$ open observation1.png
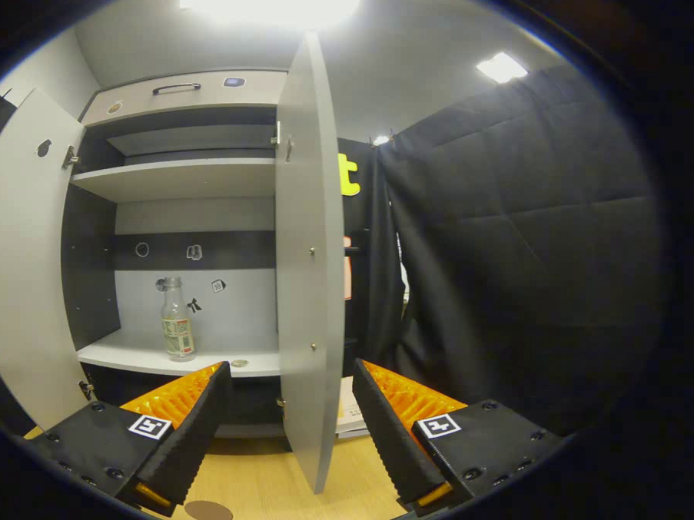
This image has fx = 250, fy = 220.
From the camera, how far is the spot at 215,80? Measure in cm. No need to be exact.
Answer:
31
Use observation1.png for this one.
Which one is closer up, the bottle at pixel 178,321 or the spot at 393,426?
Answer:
spot at 393,426
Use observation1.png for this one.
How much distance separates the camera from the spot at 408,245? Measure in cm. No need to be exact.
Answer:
109
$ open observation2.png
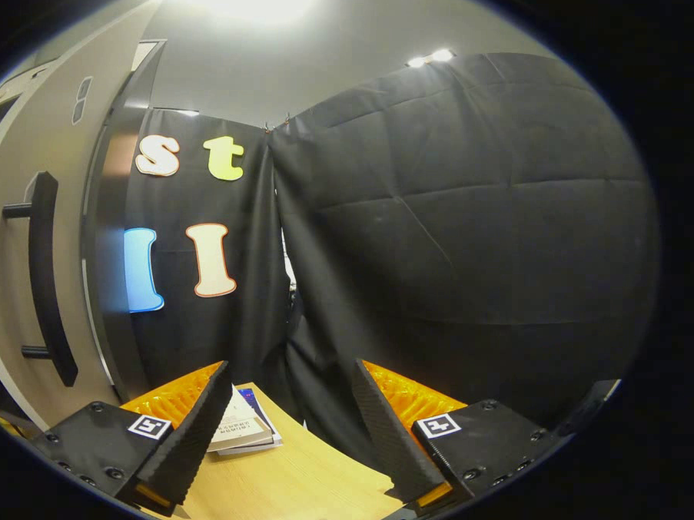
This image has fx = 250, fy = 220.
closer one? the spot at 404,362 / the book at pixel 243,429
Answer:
book at pixel 243,429
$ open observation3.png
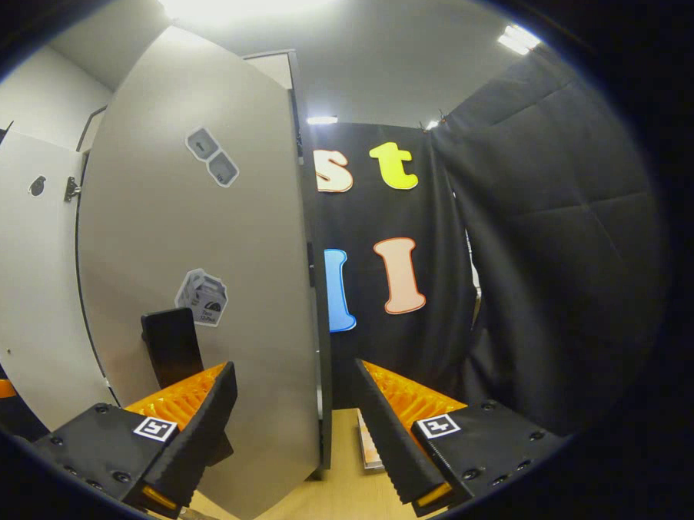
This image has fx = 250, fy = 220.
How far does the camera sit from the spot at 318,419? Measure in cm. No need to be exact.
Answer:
30
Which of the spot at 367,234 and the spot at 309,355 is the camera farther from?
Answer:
spot at 367,234
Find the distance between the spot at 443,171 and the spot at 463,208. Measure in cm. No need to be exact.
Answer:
22
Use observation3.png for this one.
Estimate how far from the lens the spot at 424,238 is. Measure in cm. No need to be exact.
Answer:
94
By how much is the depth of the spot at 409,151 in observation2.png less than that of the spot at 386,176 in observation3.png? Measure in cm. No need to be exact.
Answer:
33
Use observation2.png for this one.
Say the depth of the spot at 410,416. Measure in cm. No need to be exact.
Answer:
8
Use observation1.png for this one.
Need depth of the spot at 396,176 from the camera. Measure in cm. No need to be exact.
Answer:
112
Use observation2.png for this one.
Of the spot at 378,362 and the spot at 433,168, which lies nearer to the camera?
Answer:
spot at 433,168
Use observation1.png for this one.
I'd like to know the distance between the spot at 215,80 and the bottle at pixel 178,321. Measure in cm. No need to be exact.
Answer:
53
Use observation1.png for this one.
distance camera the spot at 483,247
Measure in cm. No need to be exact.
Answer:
75
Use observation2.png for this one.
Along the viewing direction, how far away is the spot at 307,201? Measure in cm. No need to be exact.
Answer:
88
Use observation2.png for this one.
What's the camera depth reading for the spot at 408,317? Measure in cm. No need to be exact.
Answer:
65
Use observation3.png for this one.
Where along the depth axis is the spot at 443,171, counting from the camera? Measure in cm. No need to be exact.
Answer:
98
